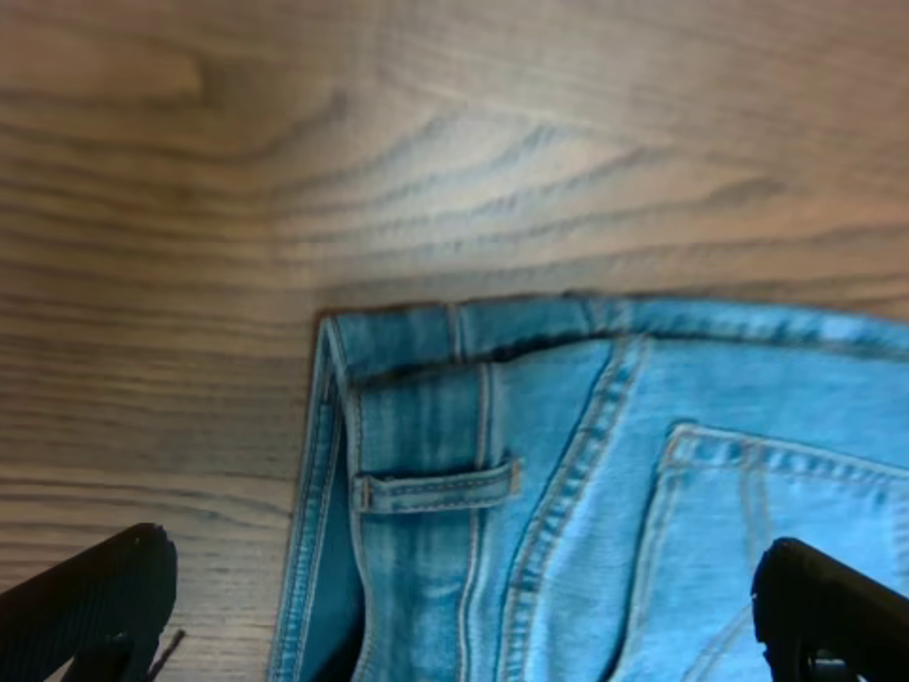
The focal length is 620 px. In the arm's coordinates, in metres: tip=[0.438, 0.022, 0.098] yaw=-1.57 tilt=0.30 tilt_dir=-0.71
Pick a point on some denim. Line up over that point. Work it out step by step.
Denim: pixel (574, 446)
Where the gripper would land: (413, 408)
Gap right in the picture: about 0.050 m
Gap up in the picture: about -0.019 m
Picture right, in the arm's axes = (cos(yaw), sin(yaw)) = (cos(-1.57), sin(-1.57)) = (0.001, -1.000)
Picture up, in the arm's axes = (-sin(yaw), cos(yaw)) = (1.000, 0.001)
Move = gap right * picture right + gap up * picture up = 0.050 * (0.001, -1.000) + (-0.019) * (1.000, 0.001) = (-0.019, -0.050) m
New position = tip + move = (0.438, 0.022) + (-0.019, -0.050) = (0.419, -0.028) m
Length of the move = sqrt((-0.019)^2 + (-0.050)^2) = 0.053 m
Already lined up (within 0.02 m)? 0.053 >= 0.02, so no
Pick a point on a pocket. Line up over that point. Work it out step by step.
Pocket: pixel (752, 489)
Where the gripper would land: (413, 408)
Gap right in the picture: about 0.119 m
Gap up in the picture: about -0.043 m
Picture right, in the arm's axes = (cos(yaw), sin(yaw)) = (cos(-1.57), sin(-1.57)) = (0.001, -1.000)
Picture up, in the arm's axes = (-sin(yaw), cos(yaw)) = (1.000, 0.001)
Move = gap right * picture right + gap up * picture up = 0.119 * (0.001, -1.000) + (-0.043) * (1.000, 0.001) = (-0.043, -0.119) m
New position = tip + move = (0.438, 0.022) + (-0.043, -0.119) = (0.395, -0.097) m
Length of the move = sqrt((-0.043)^2 + (-0.119)^2) = 0.127 m
Already lined up (within 0.02 m)? 0.127 >= 0.02, so no
